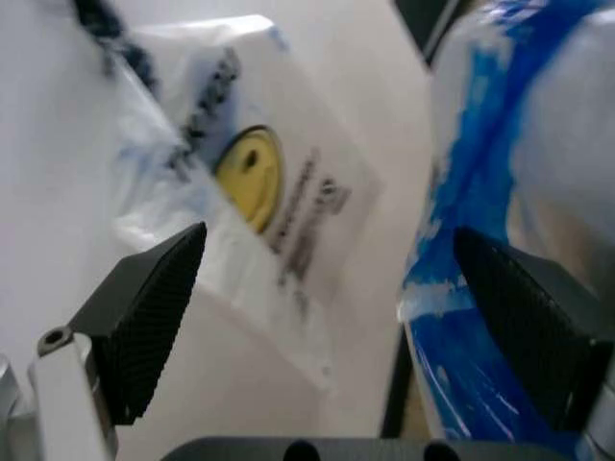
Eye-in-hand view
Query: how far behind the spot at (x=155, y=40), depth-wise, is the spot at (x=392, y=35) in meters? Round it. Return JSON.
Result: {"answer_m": 0.33}
